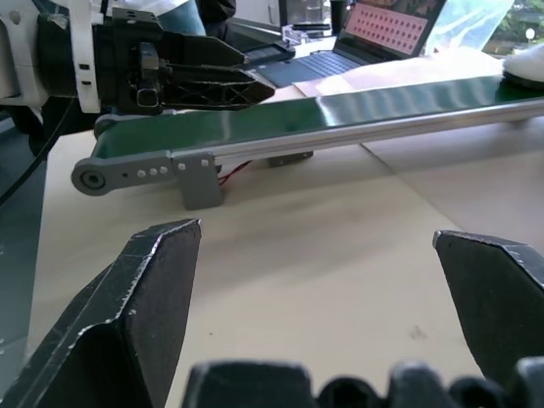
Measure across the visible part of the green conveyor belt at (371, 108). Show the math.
True span: about 45.1 cm
Edge pixels: (97, 142), (528, 90)
Span in the image = sqrt((528 - 97)^2 + (142 - 90)^2) = 434 px
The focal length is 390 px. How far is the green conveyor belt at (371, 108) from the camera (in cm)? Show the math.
Depth = focal length * true span / span in the image = 390 * 45.1 / 434 = 40.5 cm
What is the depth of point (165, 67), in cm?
25.7
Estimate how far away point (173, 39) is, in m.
0.281
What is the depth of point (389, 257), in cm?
33.7
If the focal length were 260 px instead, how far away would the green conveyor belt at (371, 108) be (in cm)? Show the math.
Depth = focal length * true span / span in the image = 260 * 45.1 / 434 = 27.0 cm
